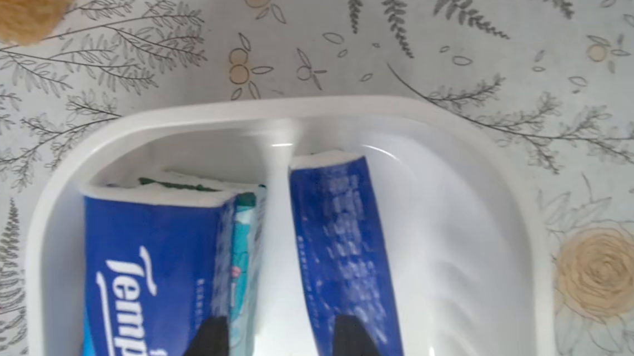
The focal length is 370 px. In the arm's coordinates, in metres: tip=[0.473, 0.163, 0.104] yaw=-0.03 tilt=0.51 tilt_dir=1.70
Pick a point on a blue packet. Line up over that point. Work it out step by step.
Blue packet: pixel (346, 274)
Where the gripper would land: (297, 245)
Offset right in the picture ≈ 0.019 m
Offset up in the picture ≈ 0.004 m
Picture right, in the arm's axes = (cos(yaw), sin(yaw)) = (cos(-0.03), sin(-0.03)) = (1.000, -0.030)
Picture up, in the arm's axes = (-sin(yaw), cos(yaw)) = (0.030, 1.000)
Move = offset right × picture right + offset up × picture up = 0.019 × (1.000, -0.030) + 0.004 × (0.030, 1.000) = (0.019, 0.003) m
Goal = tip + move = (0.473, 0.163) + (0.019, 0.003) = (0.492, 0.166) m
Distance to move = √(0.019² + 0.003²) = 0.019 m
Already lined up (within 0.02 m)? 0.019 < 0.02, so yes
